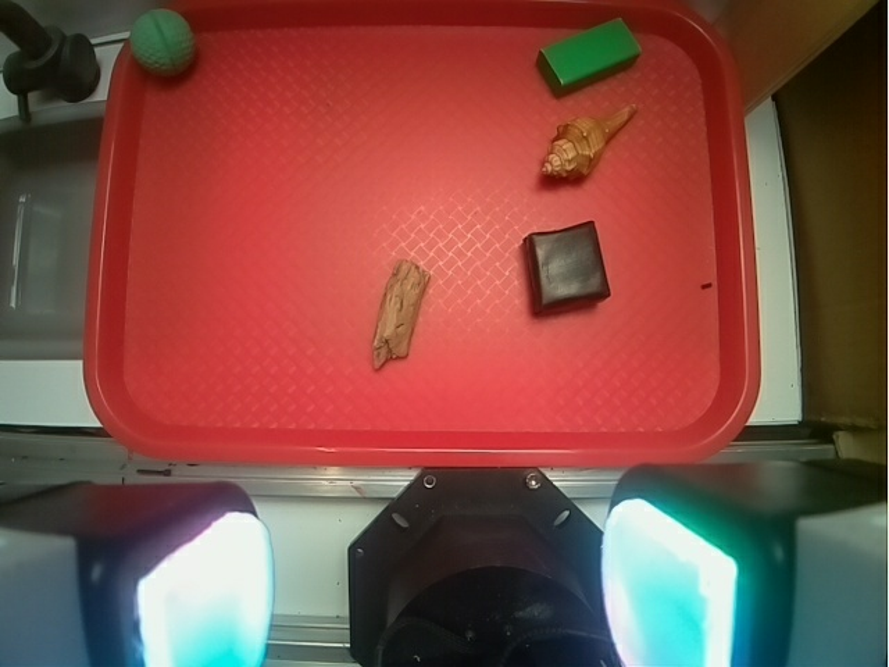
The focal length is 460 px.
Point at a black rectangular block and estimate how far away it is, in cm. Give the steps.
Pixel: (566, 268)
Edge pixels: (527, 276), (602, 261)
Size in the image = sqrt((602 - 527)**2 + (276 - 261)**2) = 76 px
Actual size ~ 4.2 cm
Depth = focal length * actual size / size in the image = 460 * 4.2 / 76 = 25.4 cm
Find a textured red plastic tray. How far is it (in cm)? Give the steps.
Pixel: (417, 403)
Edge pixels: (93, 233), (752, 233)
Size in the image = 752 - 93 = 659 px
Actual size ~ 39.1 cm
Depth = focal length * actual size / size in the image = 460 * 39.1 / 659 = 27.3 cm
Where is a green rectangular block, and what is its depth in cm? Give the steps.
Pixel: (589, 56)
Edge pixels: (579, 33), (599, 80)
Size in the image = sqrt((599 - 579)**2 + (80 - 33)**2) = 51 px
Actual size ~ 3.1 cm
Depth = focal length * actual size / size in the image = 460 * 3.1 / 51 = 28.0 cm
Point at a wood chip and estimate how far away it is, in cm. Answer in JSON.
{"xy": [399, 314], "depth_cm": 25.8}
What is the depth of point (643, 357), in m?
0.265
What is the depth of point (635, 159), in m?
0.273
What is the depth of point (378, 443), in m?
0.257
